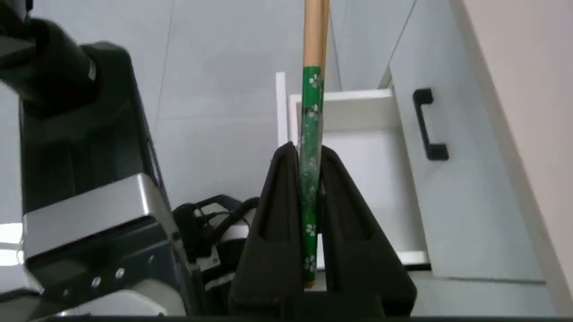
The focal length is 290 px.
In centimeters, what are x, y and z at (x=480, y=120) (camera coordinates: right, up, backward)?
(20.2, 4.4, -29.5)

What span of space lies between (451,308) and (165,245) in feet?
1.187

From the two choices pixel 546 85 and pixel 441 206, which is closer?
pixel 546 85

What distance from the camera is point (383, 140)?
0.653m

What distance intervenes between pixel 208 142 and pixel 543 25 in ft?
3.376

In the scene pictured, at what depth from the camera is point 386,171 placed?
631 mm

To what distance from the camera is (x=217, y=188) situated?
3.512ft

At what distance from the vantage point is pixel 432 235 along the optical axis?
413 millimetres

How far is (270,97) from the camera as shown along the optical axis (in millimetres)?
1152

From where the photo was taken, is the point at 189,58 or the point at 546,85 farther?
the point at 189,58

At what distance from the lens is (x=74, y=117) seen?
1.143 ft

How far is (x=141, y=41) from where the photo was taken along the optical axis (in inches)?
54.09

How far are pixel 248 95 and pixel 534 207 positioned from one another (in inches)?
41.80

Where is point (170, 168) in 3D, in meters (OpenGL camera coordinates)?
(-0.439, -0.023, -1.127)

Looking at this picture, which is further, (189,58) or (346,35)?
(189,58)

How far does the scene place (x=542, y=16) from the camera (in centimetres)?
25.3

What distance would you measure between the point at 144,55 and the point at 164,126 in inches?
16.08

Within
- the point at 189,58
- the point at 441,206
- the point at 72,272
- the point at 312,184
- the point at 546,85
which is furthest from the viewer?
the point at 189,58

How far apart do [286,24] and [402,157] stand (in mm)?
874

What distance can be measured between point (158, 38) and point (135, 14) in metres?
0.231

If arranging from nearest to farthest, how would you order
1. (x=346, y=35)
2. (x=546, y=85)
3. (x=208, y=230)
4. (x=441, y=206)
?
(x=546, y=85) < (x=441, y=206) < (x=208, y=230) < (x=346, y=35)

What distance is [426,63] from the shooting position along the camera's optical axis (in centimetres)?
40.2

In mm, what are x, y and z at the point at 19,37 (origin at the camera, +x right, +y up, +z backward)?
(-249, 119, -272)
